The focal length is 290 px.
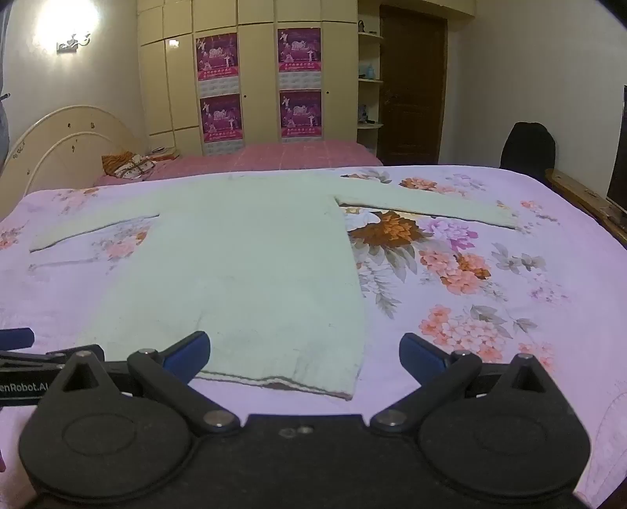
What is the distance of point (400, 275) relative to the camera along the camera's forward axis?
36.8cm

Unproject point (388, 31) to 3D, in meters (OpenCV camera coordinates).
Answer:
(0.802, -2.385, 2.156)

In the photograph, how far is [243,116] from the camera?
7.571 feet

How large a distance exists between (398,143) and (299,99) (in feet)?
4.238

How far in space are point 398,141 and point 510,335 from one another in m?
3.136

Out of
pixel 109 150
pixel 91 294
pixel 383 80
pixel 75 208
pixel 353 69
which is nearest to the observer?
pixel 91 294

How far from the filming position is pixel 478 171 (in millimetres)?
709

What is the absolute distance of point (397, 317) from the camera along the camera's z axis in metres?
0.309

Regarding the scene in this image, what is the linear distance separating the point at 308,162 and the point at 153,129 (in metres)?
1.724

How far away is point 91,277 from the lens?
0.370 meters

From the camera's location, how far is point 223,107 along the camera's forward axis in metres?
2.234

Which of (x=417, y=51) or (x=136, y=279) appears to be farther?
(x=417, y=51)

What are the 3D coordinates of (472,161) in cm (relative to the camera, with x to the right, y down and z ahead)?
(171.5, -111.7, 258.2)

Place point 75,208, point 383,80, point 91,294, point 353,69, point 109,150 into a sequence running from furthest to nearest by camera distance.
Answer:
point 383,80, point 353,69, point 109,150, point 75,208, point 91,294

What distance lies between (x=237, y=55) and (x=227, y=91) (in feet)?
1.148

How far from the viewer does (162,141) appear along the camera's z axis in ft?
7.657

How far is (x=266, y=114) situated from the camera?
2317mm

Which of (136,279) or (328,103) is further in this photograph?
(328,103)

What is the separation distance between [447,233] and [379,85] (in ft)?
9.196

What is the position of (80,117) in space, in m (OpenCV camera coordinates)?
(-1.443, -0.949, 1.240)

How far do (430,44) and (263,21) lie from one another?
5.740 ft

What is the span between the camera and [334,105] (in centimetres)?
231.6

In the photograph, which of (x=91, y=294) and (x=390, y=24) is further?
(x=390, y=24)
